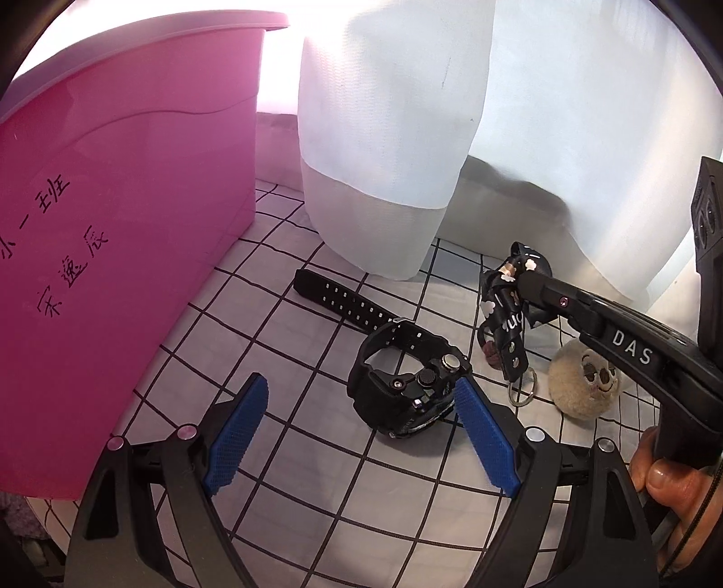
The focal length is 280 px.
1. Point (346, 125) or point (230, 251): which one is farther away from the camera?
point (230, 251)
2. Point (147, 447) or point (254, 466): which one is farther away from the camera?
point (254, 466)
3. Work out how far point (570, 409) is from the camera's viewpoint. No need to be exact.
roughly 146 mm
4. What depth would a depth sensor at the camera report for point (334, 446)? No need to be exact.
roughly 141 mm
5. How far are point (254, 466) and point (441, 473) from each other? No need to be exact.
roughly 108 mm
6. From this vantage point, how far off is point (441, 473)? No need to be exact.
roughly 136 mm
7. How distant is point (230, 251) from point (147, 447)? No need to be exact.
roughly 181 mm
